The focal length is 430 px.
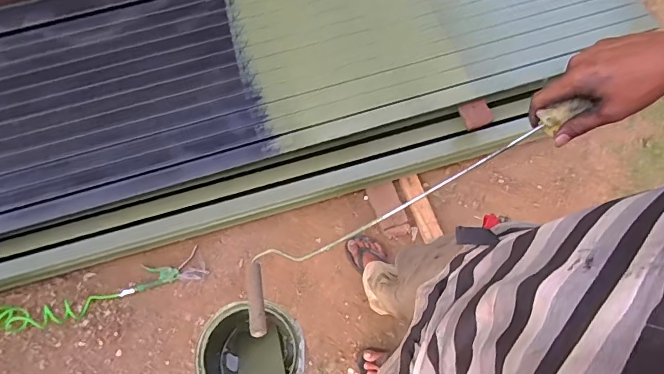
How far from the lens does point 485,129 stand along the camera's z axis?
1400 millimetres

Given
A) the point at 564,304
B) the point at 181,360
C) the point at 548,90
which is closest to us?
the point at 564,304

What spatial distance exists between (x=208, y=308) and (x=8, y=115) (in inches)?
36.54

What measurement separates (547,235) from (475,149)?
1117 millimetres

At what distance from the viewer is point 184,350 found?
51.44 inches

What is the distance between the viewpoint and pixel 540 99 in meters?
0.483

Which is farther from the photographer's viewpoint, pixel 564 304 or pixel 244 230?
pixel 244 230

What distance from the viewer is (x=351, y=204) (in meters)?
1.467

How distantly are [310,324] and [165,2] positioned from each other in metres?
1.221

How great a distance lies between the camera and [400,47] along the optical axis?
4.587ft

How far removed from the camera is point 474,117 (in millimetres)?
1386

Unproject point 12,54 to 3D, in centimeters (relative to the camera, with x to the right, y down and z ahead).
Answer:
(-111.3, -45.9, 147.9)

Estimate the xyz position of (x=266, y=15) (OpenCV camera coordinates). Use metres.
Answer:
(-0.226, -0.588, 1.459)

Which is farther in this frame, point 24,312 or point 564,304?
point 24,312

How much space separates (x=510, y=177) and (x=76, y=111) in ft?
4.933

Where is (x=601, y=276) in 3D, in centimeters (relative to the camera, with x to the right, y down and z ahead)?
(16.5, 5.5, 26.3)

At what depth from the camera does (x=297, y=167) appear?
1406 millimetres

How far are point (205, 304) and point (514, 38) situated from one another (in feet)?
4.345

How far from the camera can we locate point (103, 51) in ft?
4.871

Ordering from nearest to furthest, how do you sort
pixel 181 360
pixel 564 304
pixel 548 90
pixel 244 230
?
1. pixel 564 304
2. pixel 548 90
3. pixel 181 360
4. pixel 244 230

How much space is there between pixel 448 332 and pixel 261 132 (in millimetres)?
1012

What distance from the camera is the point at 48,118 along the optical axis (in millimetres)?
1416

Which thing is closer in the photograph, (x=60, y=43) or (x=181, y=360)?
(x=181, y=360)
